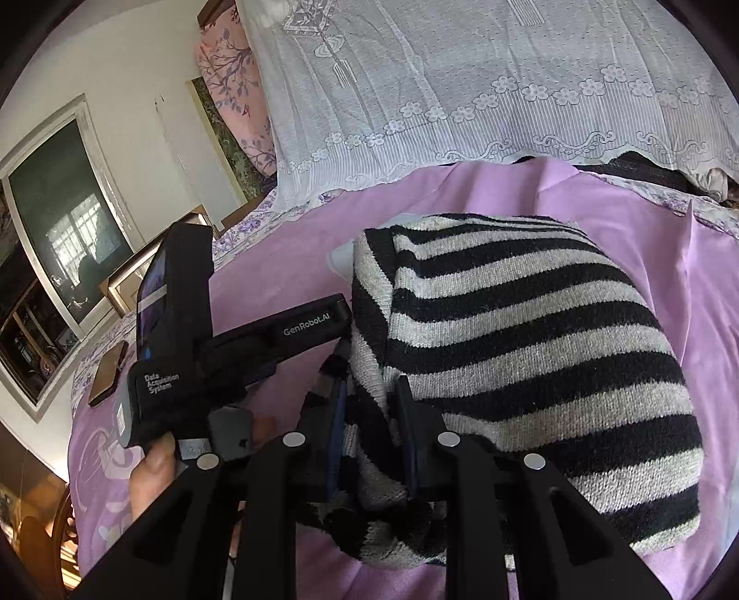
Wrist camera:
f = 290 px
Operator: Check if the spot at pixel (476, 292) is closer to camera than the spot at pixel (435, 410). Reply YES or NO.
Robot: NO
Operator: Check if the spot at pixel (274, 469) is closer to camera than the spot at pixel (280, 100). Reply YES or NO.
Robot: YES
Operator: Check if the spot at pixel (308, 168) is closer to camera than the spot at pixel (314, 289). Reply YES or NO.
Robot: NO
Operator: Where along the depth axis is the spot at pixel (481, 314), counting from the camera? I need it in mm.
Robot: I'd estimate 121 mm.
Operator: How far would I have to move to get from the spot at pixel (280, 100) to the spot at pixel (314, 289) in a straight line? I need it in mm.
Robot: Roughly 669 mm in a straight line.
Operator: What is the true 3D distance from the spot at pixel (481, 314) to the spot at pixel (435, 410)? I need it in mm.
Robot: Estimated: 51 mm.
